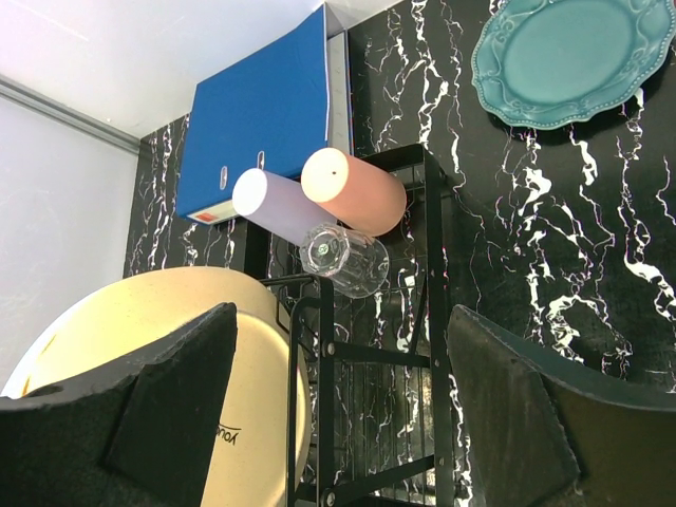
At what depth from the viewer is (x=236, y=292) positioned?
264 millimetres

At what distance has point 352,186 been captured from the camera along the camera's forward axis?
438 millimetres

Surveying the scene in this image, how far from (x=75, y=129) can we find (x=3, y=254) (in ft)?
1.014

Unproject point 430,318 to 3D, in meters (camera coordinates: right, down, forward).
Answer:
(0.094, 0.064, 0.440)

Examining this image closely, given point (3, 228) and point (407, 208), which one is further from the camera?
point (3, 228)

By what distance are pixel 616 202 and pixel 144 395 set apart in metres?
0.475

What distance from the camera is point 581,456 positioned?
6.3cm

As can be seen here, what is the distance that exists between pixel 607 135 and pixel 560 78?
8.8cm

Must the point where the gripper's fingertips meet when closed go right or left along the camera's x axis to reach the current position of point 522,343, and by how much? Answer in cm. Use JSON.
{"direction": "right", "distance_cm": 4.6}

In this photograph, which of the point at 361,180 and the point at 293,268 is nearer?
the point at 361,180

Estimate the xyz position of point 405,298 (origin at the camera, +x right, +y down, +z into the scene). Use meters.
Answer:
(0.080, 0.051, 0.527)

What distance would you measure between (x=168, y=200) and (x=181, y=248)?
0.439 ft

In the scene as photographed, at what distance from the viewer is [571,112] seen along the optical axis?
17.53 inches

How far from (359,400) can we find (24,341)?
650 mm

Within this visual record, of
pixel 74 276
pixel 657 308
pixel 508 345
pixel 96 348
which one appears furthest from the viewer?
pixel 74 276

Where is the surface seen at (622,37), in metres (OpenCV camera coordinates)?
(0.305, -0.240, 0.444)

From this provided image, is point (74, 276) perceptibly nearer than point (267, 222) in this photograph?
No

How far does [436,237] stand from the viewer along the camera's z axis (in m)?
0.486

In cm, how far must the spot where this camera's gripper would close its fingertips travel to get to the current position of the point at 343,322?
42.5

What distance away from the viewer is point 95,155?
919 mm

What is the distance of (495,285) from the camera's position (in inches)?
18.47

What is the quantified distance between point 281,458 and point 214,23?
679 millimetres

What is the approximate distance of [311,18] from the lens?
651 millimetres

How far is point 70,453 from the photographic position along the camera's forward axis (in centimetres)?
6.1

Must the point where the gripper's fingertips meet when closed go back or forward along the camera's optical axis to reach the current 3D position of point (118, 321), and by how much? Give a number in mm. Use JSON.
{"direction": "forward", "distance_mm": 66}

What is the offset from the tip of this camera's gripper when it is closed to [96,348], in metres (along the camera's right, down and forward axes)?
(-0.120, 0.025, 0.055)

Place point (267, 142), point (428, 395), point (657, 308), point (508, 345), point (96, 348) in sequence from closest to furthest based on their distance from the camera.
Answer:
point (508, 345) → point (96, 348) → point (657, 308) → point (428, 395) → point (267, 142)
